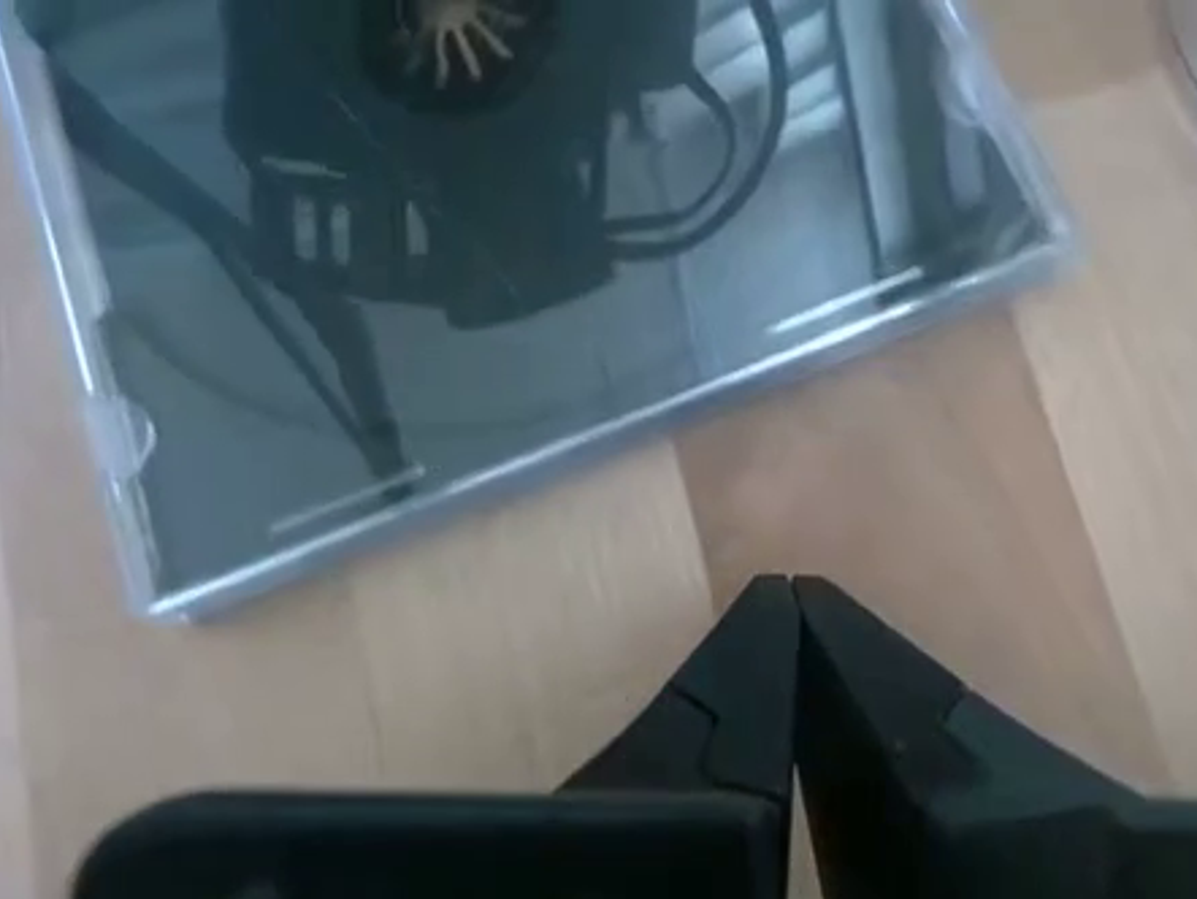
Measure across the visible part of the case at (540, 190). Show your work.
Actual span ≈ 12.9 cm
Opposite edges: (62, 316), (992, 72)
Span in the image = √((992 - 62)² + (316 - 72)²) = 961 px
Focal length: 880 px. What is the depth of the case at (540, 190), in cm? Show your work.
Depth = focal length × actual span / span in the image = 880 × 12.9 / 961 = 11.8 cm
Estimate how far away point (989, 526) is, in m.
0.105
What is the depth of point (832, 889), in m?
0.086
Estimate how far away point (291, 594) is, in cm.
10.7
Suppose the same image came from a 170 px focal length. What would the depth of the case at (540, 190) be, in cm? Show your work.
Depth = focal length × actual span / span in the image = 170 × 12.9 / 961 = 2.3 cm
